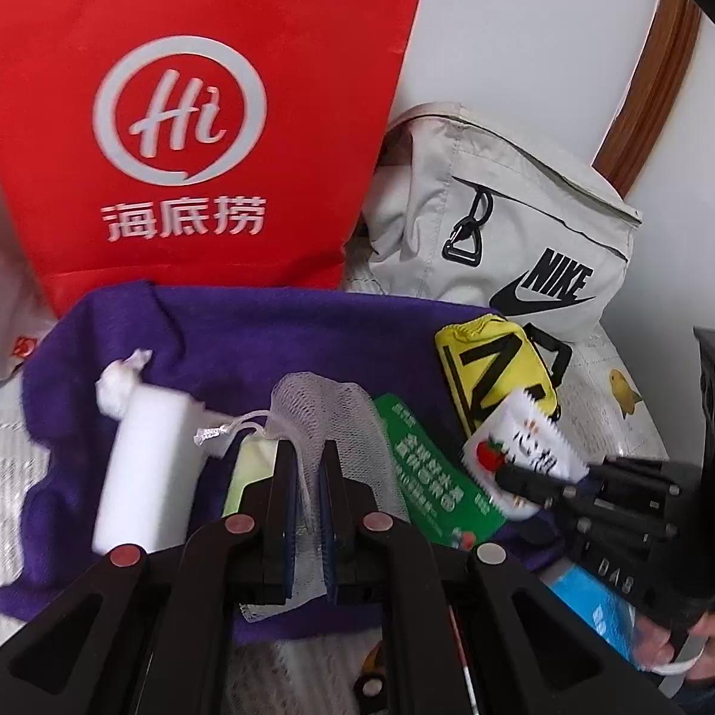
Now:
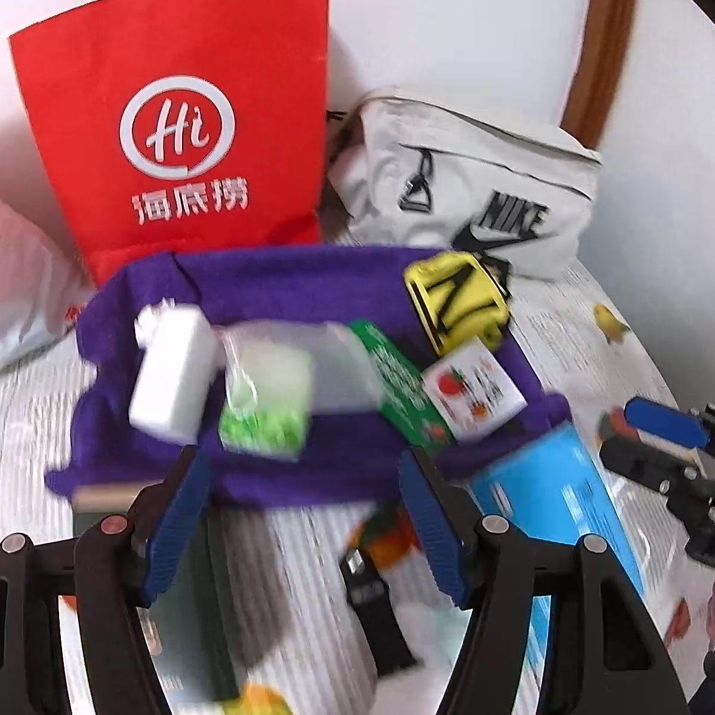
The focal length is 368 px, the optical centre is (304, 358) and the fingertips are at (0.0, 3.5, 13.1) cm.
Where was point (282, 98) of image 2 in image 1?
[335, 94]
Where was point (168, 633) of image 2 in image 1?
out of view
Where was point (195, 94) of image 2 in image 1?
[215, 66]
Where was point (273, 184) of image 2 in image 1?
[298, 209]
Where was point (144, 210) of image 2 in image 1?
[119, 224]
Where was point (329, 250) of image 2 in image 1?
[353, 300]
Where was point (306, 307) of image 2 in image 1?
[318, 368]
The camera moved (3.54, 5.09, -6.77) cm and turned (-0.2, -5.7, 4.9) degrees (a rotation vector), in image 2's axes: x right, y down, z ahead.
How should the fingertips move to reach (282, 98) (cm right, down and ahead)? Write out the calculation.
Match in image 1: (335, 94)
Lens distortion: too large to triangulate
Depth ≈ 21.6 cm
Right of the camera ≈ -1.6 cm
Down from the camera ≈ -18.7 cm
Offset = (right, down, depth) - fingertips = (-1.6, -18.7, 21.6) - (0.0, 3.5, 13.1) = (-1.6, -22.2, 8.5) cm
Between the fingers? no
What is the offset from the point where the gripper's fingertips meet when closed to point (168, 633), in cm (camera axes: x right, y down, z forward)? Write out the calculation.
Match in image 1: out of view, so can't triangulate
Depth ≈ 12.7 cm
Right of the camera ≈ -6.4 cm
Down from the camera ≈ 12.9 cm
Offset = (right, down, depth) - fingertips = (-6.4, 12.9, 12.7) - (0.0, 3.5, 13.1) = (-6.4, 9.4, -0.4) cm
Between the fingers? no
